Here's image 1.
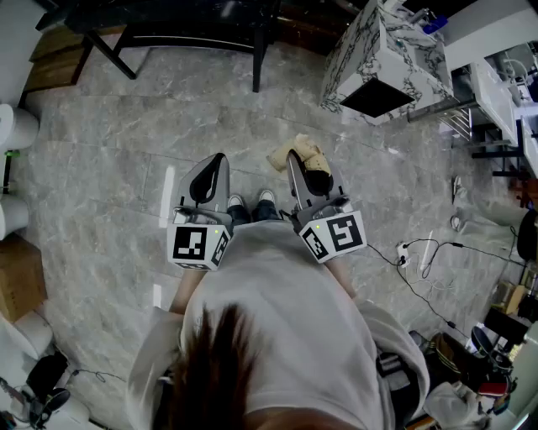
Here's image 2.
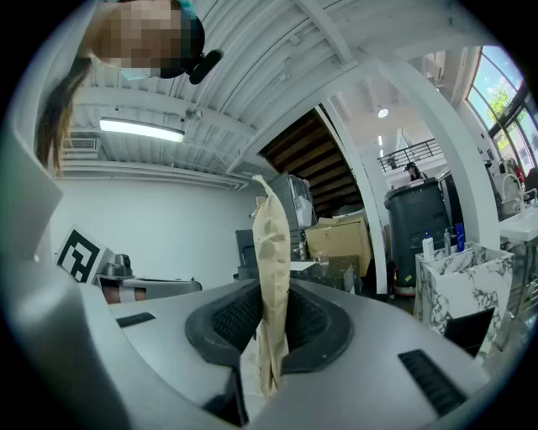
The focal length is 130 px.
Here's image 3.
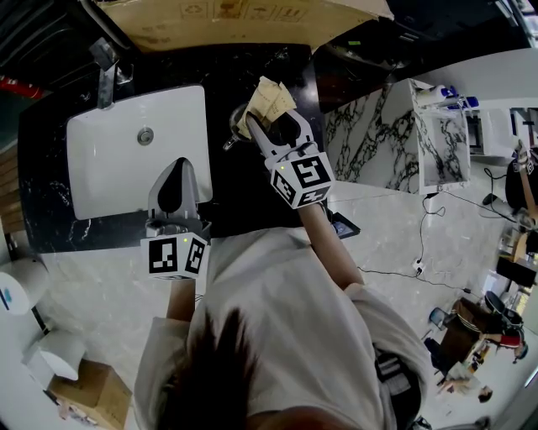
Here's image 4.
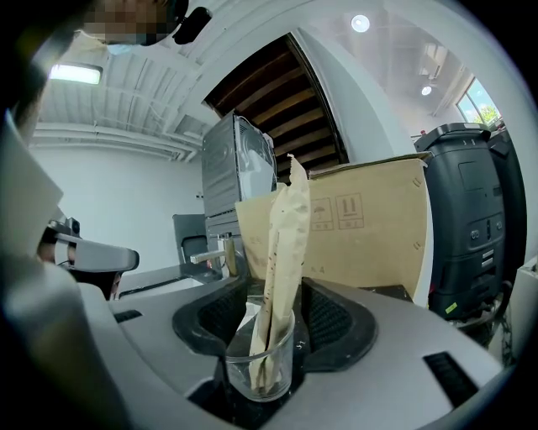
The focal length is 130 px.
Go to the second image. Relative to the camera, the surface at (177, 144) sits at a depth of 1.83m.
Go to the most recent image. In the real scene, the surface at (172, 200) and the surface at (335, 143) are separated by 2.81m, point to point.
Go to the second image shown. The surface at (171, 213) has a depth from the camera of 2.21m.
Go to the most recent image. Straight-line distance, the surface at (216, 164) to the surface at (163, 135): 1.67m.
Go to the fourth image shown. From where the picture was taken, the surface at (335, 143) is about 1.50m away.
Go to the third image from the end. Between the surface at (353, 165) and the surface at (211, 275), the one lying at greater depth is the surface at (211, 275).
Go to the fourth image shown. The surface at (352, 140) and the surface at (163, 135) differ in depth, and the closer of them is the surface at (352, 140).
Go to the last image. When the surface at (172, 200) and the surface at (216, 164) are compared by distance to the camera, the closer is the surface at (216, 164).
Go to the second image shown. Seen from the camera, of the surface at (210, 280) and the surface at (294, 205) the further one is the surface at (210, 280).
